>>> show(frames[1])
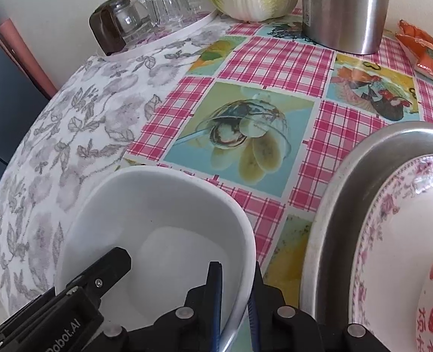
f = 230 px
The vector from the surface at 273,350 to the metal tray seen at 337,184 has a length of 9 cm.
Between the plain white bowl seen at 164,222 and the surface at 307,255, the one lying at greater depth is the plain white bowl seen at 164,222.
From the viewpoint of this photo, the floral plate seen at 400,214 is 11 cm away.
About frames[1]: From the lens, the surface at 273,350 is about 6 cm away.
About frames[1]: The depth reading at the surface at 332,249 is 9 cm.
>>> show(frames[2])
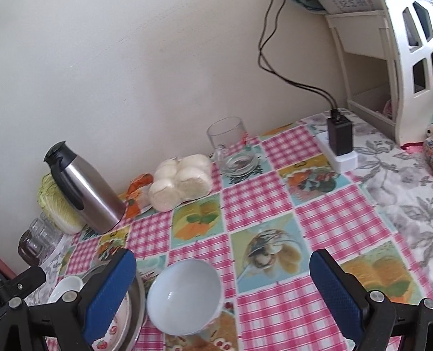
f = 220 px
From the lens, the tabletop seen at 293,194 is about 38 cm away.
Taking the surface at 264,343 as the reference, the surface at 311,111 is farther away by 41 cm.
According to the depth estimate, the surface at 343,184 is 35 cm from the camera.
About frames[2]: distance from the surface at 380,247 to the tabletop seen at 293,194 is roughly 19 cm
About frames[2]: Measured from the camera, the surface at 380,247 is 23 cm away.
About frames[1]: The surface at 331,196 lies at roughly 11 cm from the camera.
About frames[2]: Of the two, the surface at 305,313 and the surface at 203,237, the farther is the surface at 203,237.
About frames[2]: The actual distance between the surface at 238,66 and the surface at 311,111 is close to 27 cm.
